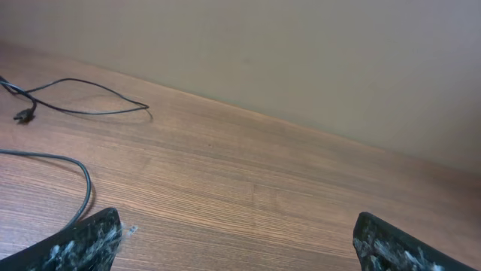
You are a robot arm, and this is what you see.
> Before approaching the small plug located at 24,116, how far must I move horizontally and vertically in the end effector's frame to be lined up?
31.8 cm left and 5.7 cm down
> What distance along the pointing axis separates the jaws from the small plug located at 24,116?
25.9 cm
